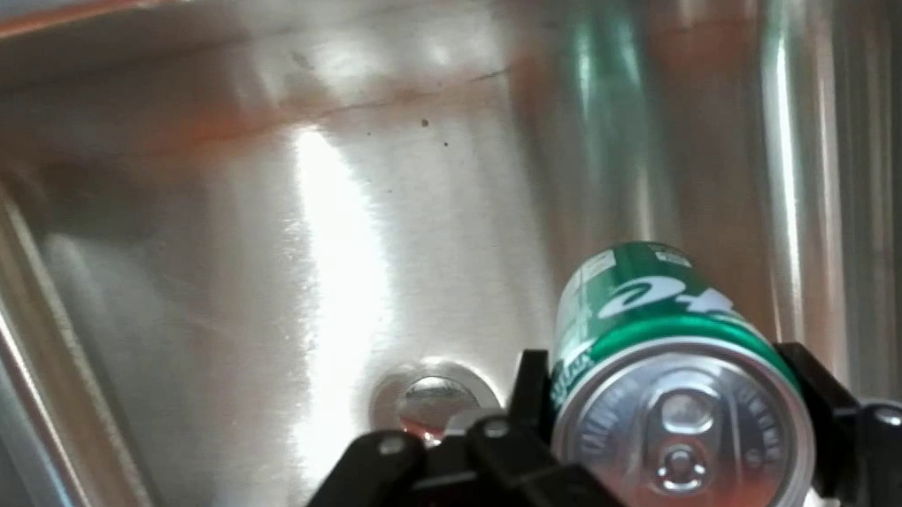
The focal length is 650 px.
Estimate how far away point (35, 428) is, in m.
0.299
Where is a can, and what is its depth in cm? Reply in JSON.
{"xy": [682, 418], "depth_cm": 14.1}
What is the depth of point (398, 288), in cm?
28.9
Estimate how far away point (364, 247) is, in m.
0.284
